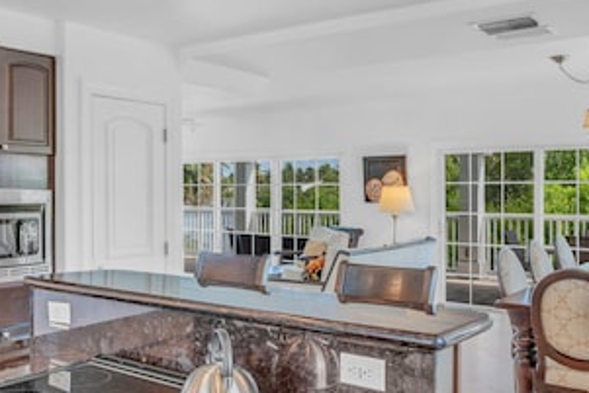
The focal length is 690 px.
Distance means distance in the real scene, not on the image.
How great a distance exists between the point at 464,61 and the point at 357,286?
181 inches

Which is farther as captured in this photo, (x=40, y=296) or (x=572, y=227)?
(x=572, y=227)

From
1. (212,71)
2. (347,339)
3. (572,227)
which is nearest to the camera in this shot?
(347,339)

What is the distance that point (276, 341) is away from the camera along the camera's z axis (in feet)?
5.96

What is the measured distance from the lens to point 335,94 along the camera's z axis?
8.31 meters

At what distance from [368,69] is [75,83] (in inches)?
130

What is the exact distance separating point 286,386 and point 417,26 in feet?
9.52

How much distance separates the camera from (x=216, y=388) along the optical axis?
1555 millimetres

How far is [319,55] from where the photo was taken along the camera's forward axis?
16.9ft

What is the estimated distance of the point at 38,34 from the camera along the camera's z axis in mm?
3886

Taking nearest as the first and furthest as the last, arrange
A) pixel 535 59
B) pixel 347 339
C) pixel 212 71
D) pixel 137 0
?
pixel 347 339, pixel 137 0, pixel 212 71, pixel 535 59

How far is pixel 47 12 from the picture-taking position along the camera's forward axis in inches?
150

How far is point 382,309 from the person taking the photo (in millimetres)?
1933

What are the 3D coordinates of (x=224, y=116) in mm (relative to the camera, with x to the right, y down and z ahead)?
(-1018, -1113, 9865)

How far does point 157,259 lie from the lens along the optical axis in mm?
4594

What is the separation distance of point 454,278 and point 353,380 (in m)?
7.16

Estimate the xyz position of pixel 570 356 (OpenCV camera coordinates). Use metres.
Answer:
(1.42, 0.85, 3.79)

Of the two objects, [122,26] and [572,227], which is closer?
[122,26]

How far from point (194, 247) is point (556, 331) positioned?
7291mm

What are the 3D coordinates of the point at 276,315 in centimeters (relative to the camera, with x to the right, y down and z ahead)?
(-5, 31, 179)

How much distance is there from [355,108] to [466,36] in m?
4.54

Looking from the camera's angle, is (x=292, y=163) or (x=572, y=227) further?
(x=292, y=163)

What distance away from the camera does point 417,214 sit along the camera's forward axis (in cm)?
862
